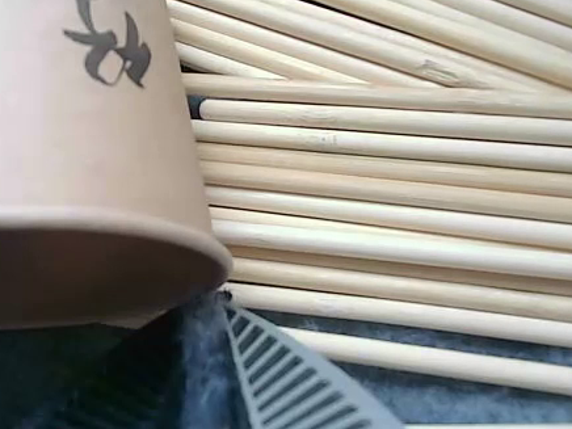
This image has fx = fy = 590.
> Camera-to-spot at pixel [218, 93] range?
5.9 in
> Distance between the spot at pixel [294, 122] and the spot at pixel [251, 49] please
0.9 in
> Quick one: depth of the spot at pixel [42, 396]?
5.6 in
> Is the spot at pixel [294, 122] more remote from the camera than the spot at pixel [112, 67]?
Yes
